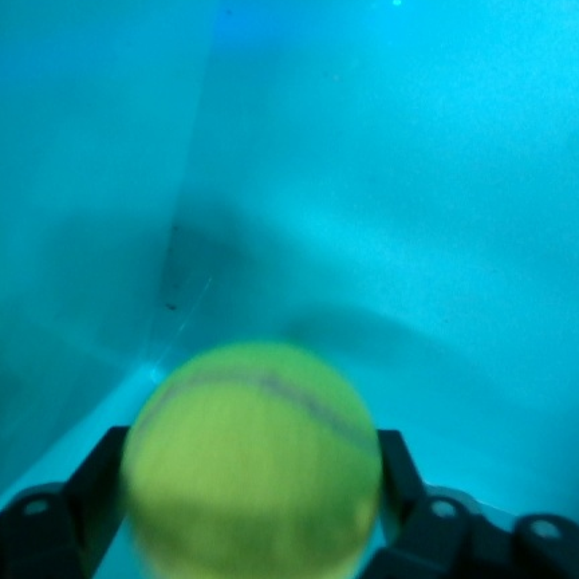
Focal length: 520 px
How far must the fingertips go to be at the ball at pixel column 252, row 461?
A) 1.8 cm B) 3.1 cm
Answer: B) 3.1 cm
